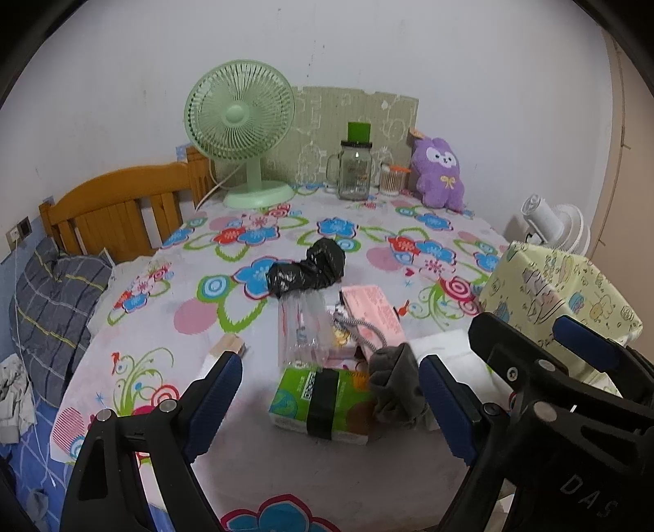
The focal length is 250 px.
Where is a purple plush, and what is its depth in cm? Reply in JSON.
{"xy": [440, 174], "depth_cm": 53.4}
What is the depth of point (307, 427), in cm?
15.4
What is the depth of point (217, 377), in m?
0.087
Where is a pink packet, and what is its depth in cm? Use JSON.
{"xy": [376, 311], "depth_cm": 22.1}
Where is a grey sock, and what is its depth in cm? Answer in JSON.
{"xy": [397, 381], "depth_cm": 14.4}
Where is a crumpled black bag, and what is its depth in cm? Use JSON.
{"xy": [307, 268], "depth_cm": 28.8}
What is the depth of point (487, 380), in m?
0.175
